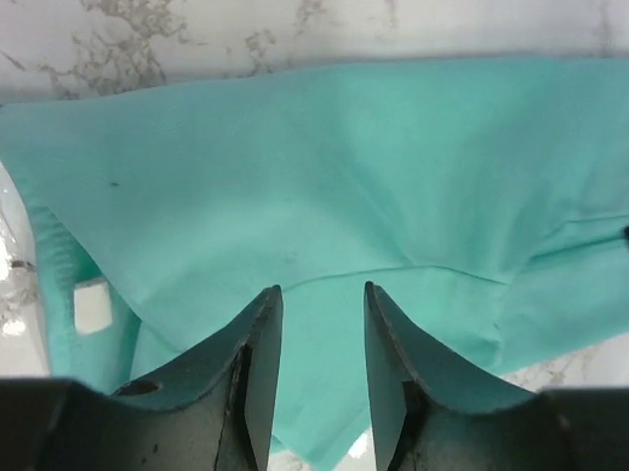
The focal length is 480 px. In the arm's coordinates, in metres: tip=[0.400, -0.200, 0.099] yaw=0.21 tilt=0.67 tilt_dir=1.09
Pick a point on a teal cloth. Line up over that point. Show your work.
Teal cloth: at (470, 184)
Going straight down, the gripper lands at: (252, 230)
Offset right in the picture ≈ 0.127 m
Offset up in the picture ≈ 0.003 m
Picture right, in the arm's axes = (cos(yaw), sin(yaw)) = (cos(0.21), sin(0.21)) = (0.978, 0.208)
Picture up, in the arm's axes = (-sin(yaw), cos(yaw)) = (-0.208, 0.978)
Move = offset right × picture right + offset up × picture up = 0.127 × (0.978, 0.208) + 0.003 × (-0.208, 0.978) = (0.124, 0.029) m
Goal = tip + move = (0.400, -0.200) + (0.124, 0.029) = (0.524, -0.171) m
Distance to move = √(0.124² + 0.029²) = 0.127 m
Lined up before the move (within 0.02 m)? 0.127 ≥ 0.02, so no
